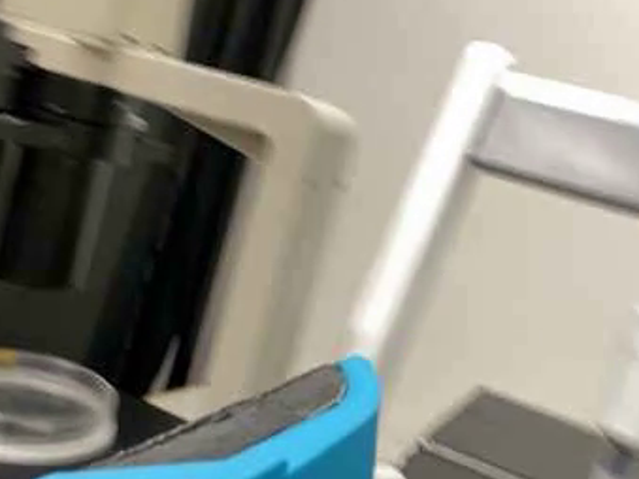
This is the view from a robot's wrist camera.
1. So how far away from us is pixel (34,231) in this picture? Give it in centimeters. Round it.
44 cm.
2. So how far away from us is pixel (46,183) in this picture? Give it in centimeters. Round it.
44 cm.
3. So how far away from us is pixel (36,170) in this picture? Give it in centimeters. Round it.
44 cm.
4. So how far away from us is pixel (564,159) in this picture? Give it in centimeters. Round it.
40 cm.
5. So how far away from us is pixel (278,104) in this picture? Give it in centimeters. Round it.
38 cm.
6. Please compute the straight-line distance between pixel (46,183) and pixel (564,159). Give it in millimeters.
Roughly 257 mm.
